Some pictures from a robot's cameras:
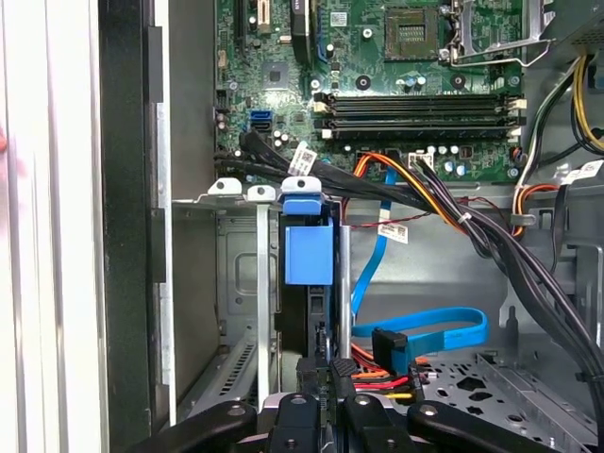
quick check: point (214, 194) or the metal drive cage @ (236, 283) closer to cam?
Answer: point (214, 194)
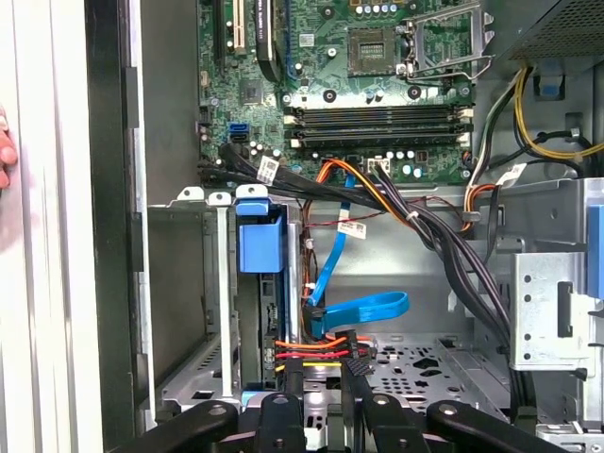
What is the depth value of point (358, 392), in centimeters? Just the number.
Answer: 13.0
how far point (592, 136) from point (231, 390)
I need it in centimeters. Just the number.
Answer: 36.6
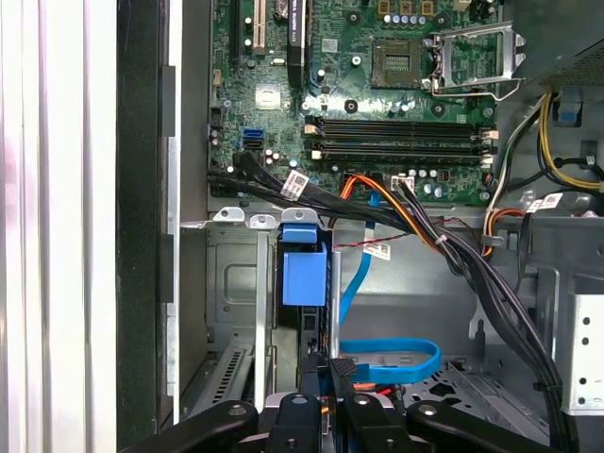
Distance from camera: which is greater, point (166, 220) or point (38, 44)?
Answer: point (38, 44)
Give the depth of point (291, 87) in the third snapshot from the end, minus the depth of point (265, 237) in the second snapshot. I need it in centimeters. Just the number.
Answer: 10.0
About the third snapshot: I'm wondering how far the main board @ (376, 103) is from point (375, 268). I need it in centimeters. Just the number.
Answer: 14.7
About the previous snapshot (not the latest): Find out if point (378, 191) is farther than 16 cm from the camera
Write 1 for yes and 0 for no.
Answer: 1
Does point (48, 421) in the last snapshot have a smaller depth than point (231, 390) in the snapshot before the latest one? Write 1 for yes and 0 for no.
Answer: 0
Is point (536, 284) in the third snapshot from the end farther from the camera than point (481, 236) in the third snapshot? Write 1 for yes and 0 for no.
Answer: 0
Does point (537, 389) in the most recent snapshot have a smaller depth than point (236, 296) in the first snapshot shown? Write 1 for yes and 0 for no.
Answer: 1
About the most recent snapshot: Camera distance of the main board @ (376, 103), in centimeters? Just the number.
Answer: 32.1
